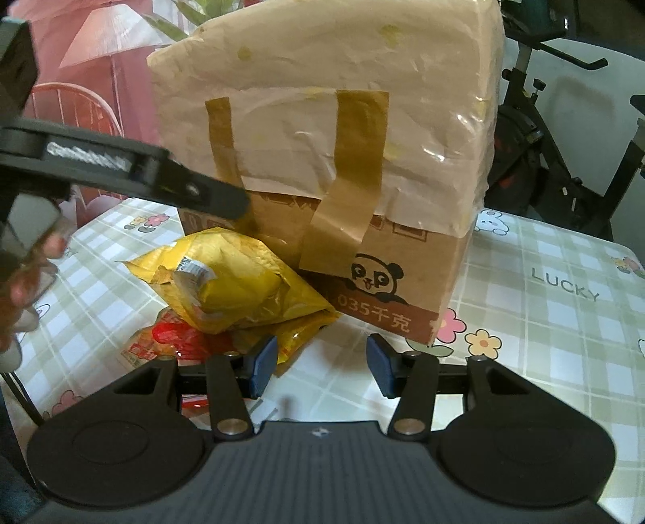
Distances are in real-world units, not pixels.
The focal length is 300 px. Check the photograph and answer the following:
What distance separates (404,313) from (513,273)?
0.518ft

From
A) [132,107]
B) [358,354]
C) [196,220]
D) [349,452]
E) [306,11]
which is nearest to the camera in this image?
[349,452]

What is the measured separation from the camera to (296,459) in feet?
0.15

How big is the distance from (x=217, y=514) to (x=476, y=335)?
0.737 ft

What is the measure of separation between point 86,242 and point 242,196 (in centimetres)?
40.6

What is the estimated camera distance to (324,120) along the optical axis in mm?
150

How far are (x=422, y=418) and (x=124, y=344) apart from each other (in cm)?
25.7

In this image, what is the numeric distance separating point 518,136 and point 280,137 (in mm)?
1175

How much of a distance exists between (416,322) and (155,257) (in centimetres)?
18.6

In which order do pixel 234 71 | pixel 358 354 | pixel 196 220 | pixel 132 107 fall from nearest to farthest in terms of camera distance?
1. pixel 234 71
2. pixel 358 354
3. pixel 196 220
4. pixel 132 107

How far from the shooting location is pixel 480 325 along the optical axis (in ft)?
0.71

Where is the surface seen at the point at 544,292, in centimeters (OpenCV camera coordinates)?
(22.2, 2.5, 23.7)

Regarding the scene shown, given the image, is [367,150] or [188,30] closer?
[367,150]

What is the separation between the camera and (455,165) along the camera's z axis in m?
0.13

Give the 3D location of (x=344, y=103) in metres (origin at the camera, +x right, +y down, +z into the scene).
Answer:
(0.012, -0.084, 0.138)

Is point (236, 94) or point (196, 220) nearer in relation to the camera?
point (236, 94)

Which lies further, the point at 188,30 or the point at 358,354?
the point at 188,30

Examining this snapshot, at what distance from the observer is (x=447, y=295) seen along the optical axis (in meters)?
0.18

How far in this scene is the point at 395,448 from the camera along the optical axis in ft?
0.16

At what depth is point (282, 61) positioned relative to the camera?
13.9 centimetres

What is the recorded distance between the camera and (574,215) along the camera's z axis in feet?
2.51

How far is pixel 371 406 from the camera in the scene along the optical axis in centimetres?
17.4

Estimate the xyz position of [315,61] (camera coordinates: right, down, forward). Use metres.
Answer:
(-0.003, -0.108, 0.131)
